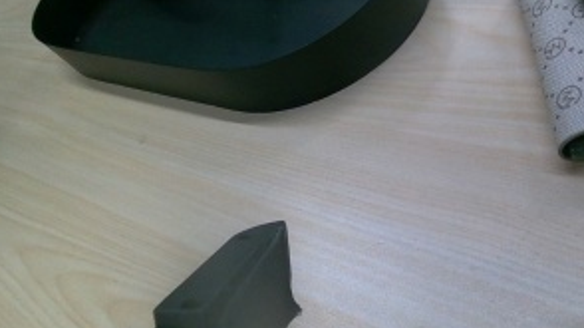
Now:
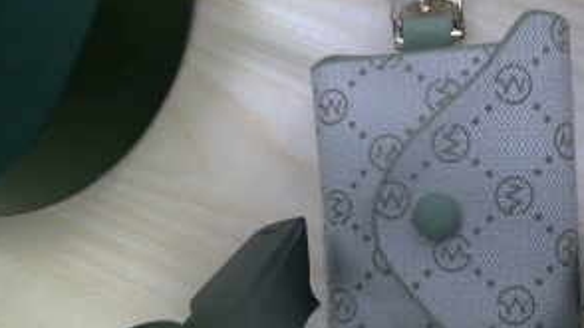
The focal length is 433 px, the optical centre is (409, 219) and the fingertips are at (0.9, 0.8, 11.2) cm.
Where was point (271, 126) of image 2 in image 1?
[480, 26]
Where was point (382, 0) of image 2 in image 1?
out of view
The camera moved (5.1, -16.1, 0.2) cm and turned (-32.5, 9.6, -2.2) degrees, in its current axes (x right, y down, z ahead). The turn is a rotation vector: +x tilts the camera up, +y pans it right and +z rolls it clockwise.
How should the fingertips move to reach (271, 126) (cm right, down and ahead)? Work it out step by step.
Match in image 1: (480, 26)
Lens distortion: small
With the camera's turn undone = (480, 26) rotated by (32.5, -9.6, 2.2) degrees = (445, -419)
Shift in y = -419 − 126 = -545 px
Pixels from centre = -419 − 219 = -638 px
Depth = (focal length × move down − pixels from centre × move ahead) ÷ shift = (433 × (-16.1) − (-638) × 0.2) ÷ (-545) = (-6971.3 − (-127.6)) ÷ (-545) = -6843.7 ÷ (-545) = 12.6 cm
Right of the camera = (x − centre x) × depth ÷ focal length = (271 − 409) × 12.6 ÷ 433 = -4.0 cm
Down from the camera = (y − centre y) × depth ÷ focal length = (126 − 219) × 12.6 ÷ 433 = -2.7 cm
Offset = (right, down, depth) − fingertips = (-4.0, -2.7, 12.6) − (0.9, 0.8, 11.2) = (-4.9, -3.5, 1.4) cm
Would the fingertips close on that exact spot? no
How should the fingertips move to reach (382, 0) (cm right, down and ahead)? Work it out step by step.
Match in image 1: out of view, so can't triangulate
Depth ≈ 11.9 cm
Right of the camera = (x − centre x) × depth ÷ focal length = (382 − 409) × 11.9 ÷ 433 = -0.7 cm
Down from the camera = (y − centre y) × depth ÷ focal length = (0 − 219) × 11.9 ÷ 433 = -6.0 cm
Offset = (right, down, depth) − fingertips = (-0.7, -6.0, 11.9) − (0.9, 0.8, 11.2) = (-1.6, -6.8, 0.7) cm
Would the fingertips close on that exact spot? no
